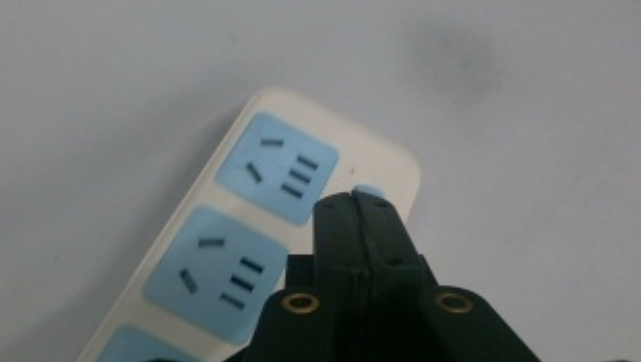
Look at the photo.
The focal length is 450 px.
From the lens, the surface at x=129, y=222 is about 0.165 m away.
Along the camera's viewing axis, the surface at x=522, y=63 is 0.250 m out.
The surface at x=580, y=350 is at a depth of 0.186 m.
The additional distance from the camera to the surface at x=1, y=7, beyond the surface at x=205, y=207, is 0.050 m.
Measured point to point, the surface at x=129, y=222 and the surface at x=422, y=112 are 0.141 m apart.
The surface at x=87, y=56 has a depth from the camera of 0.192 m.
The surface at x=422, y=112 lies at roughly 0.220 m from the camera.
